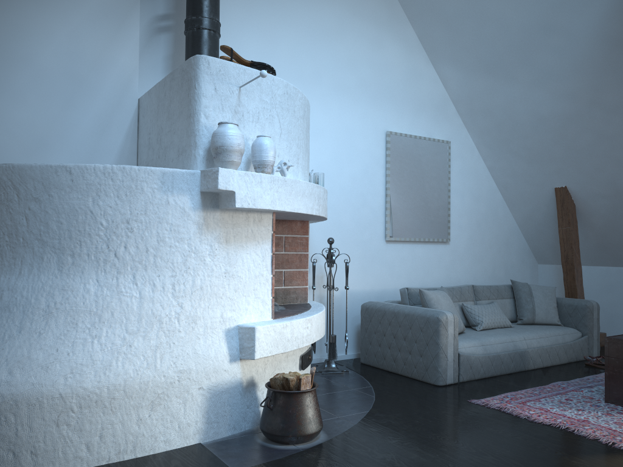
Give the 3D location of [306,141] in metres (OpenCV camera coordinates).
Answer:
(-0.04, -0.71, 4.20)

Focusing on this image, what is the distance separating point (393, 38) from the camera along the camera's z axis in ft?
19.5

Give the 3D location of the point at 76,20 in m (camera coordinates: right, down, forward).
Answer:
(-1.75, -1.59, 4.01)

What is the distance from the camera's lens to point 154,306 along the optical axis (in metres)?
3.05

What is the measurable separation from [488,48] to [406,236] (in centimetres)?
214

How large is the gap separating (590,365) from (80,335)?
186 inches

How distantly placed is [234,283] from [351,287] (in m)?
2.41

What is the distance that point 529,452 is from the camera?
9.93ft

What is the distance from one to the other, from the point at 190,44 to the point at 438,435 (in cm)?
336

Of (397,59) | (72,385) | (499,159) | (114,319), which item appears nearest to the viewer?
(72,385)

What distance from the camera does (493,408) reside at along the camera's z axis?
3856 millimetres

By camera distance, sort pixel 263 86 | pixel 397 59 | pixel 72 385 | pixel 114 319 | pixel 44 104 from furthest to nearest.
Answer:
1. pixel 397 59
2. pixel 44 104
3. pixel 263 86
4. pixel 114 319
5. pixel 72 385

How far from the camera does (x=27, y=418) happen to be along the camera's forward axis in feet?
8.66

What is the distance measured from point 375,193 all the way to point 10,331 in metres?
3.84

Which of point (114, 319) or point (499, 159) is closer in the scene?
point (114, 319)

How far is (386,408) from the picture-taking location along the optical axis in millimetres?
3823

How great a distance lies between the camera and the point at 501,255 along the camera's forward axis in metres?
6.87

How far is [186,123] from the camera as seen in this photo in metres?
3.36

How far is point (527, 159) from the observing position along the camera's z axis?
6.23 metres

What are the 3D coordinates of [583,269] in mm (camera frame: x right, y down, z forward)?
(3401, 452, 6739)

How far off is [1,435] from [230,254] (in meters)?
1.50

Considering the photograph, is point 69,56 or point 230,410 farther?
point 69,56

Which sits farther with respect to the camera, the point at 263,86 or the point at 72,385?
the point at 263,86
